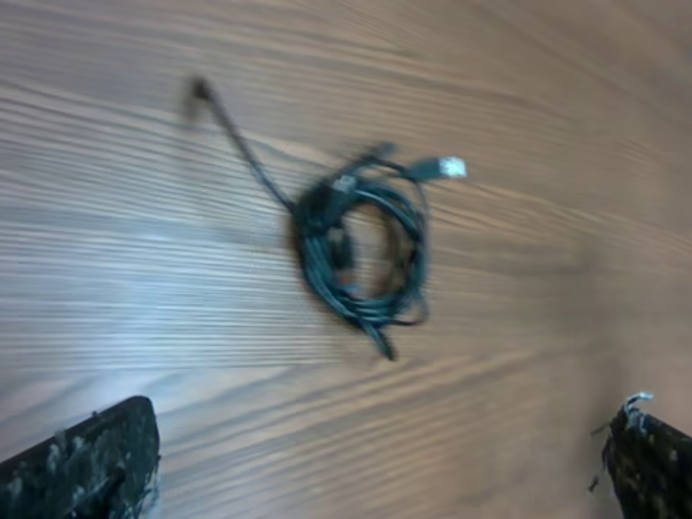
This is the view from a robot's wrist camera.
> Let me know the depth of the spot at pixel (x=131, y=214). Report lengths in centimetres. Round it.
approx. 29 centimetres
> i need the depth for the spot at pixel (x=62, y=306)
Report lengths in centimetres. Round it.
approx. 27 centimetres
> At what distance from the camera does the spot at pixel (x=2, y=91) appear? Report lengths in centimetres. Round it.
approx. 27 centimetres
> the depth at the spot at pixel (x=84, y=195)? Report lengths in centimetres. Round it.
approx. 28 centimetres
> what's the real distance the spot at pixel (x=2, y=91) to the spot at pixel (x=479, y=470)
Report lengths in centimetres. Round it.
approx. 42 centimetres
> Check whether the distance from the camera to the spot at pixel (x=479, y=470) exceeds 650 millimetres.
no
